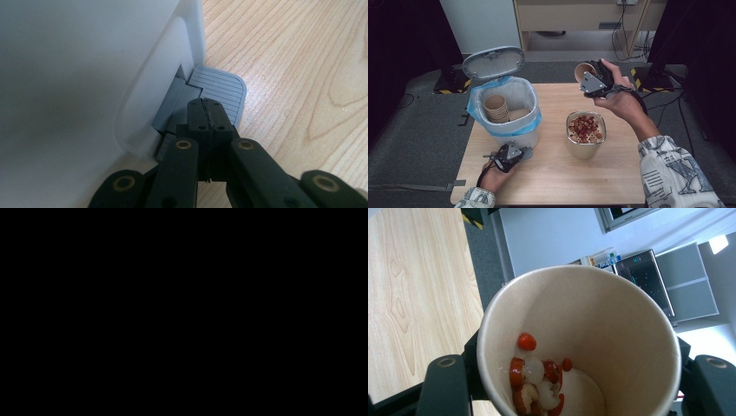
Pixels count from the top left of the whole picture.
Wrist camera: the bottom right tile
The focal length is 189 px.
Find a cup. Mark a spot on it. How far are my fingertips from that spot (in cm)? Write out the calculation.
Where the fingertips would meet: at (566, 322), depth: about 11.2 cm
Cup: at (576, 338), depth: about 12.8 cm
Ahead = object depth - fingertip depth = 12.8 - 11.2 = 1.6 cm
Right of the fingertips: about 0.8 cm
Down from the fingertips: about 1.1 cm
Straight-line distance = sqrt(ahead^2 + right^2 + down^2) = sqrt(1.6^2 + 0.8^2 + 1.1^2) = 2.1 cm
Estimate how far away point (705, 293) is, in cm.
167.1
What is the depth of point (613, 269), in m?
1.705
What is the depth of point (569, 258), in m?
1.451
